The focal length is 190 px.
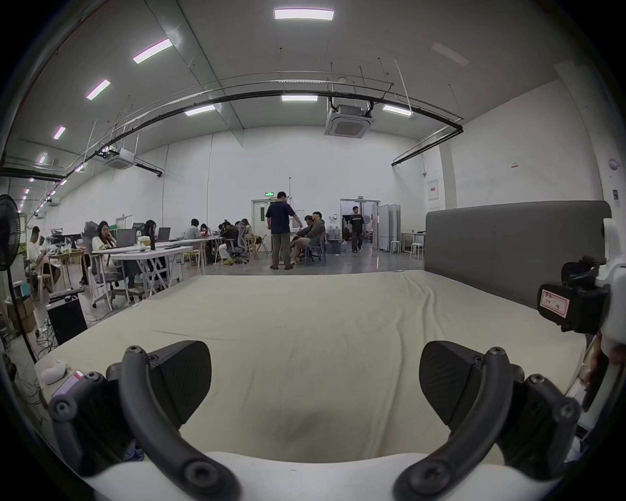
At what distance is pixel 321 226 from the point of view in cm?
441.3

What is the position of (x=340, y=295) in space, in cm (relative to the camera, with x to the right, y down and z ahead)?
(14.7, 23.7, 98.0)

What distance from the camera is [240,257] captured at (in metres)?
4.86

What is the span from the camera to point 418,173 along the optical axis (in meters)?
7.35

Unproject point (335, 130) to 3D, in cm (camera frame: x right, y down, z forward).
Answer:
(54.8, -295.6, 393.1)

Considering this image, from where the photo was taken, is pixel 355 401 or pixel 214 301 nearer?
pixel 355 401

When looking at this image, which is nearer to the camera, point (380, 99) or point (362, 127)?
point (380, 99)

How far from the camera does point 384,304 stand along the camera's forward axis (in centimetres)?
81.1

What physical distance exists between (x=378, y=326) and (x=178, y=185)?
29.879 ft

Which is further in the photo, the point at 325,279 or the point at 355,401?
the point at 325,279

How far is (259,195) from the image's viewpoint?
22.740ft

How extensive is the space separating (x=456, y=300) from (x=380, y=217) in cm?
681.9

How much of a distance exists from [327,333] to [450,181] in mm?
8679

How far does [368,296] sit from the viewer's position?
92.7 cm

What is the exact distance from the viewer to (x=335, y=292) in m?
1.02

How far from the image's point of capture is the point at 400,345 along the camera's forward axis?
48.1 cm

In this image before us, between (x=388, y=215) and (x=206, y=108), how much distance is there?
24.757ft

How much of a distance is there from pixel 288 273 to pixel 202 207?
18.036 feet

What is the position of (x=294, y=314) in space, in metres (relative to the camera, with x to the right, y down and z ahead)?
(-0.078, 0.266, 0.746)

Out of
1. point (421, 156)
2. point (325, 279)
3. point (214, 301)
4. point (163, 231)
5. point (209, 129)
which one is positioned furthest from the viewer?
point (421, 156)

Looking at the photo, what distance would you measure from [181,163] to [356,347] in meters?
9.43

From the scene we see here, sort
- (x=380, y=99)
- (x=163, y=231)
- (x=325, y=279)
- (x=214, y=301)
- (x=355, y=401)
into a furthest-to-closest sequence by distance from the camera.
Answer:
(x=380, y=99) > (x=163, y=231) > (x=325, y=279) > (x=214, y=301) > (x=355, y=401)

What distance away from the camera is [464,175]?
558.6 cm
